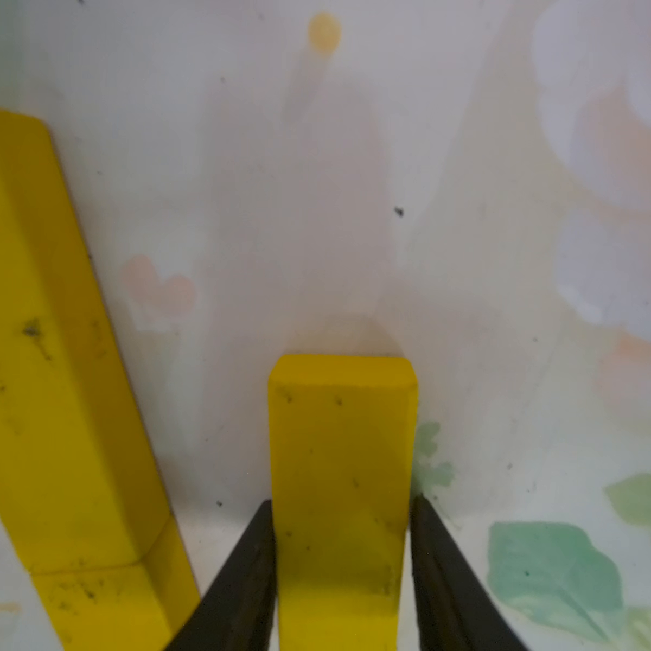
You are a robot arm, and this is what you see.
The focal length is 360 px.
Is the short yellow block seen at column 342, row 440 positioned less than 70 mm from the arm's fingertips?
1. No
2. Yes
2
